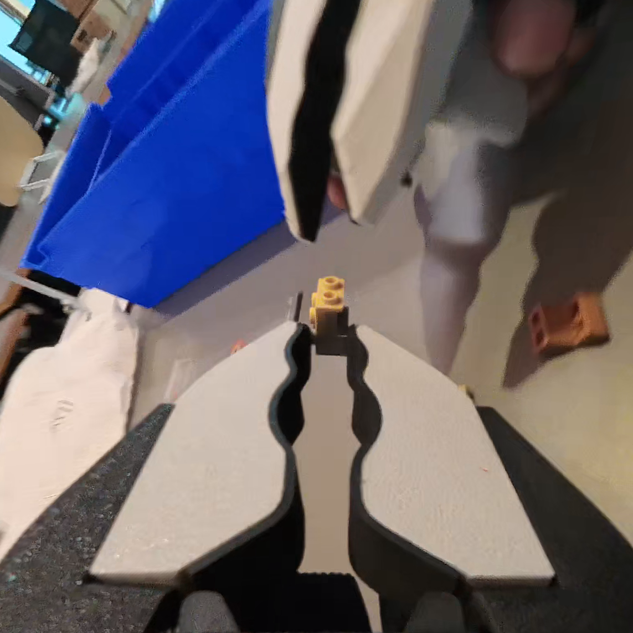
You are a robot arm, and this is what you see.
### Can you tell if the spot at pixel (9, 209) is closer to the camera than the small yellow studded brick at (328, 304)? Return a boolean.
false

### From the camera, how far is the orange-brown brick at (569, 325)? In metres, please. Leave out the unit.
0.15

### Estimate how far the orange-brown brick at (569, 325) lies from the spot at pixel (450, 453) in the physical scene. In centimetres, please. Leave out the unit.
10

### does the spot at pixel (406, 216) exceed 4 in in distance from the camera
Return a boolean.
true

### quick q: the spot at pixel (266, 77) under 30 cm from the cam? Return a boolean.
true

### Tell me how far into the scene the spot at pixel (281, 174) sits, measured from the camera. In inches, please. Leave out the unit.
6

